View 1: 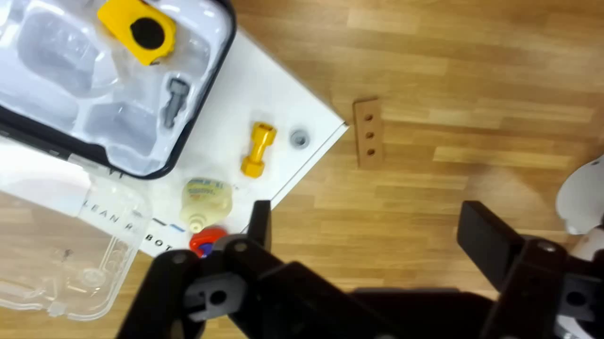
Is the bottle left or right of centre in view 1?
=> left
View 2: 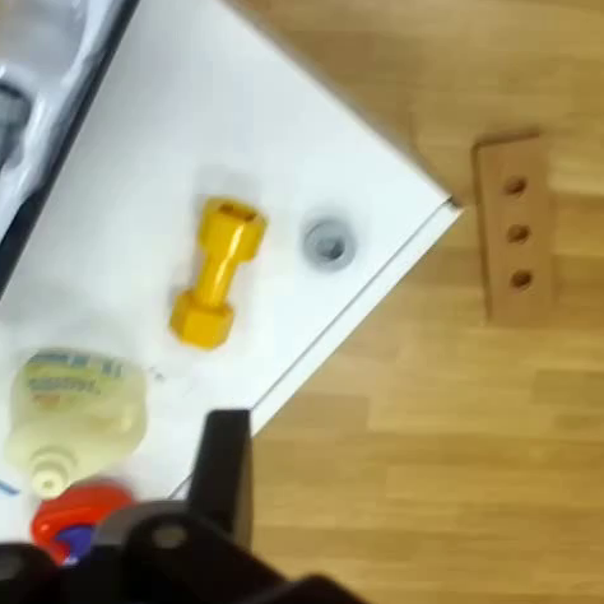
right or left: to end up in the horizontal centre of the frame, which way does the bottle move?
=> right
